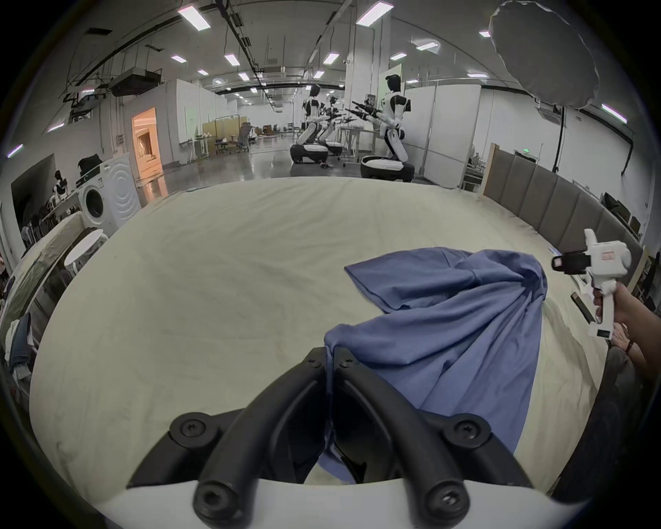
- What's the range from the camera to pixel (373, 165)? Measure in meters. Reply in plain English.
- That's 2.30 m.
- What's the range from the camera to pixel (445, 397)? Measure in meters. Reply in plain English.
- That's 0.14 m.
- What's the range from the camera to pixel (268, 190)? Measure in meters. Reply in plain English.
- That's 0.67 m.
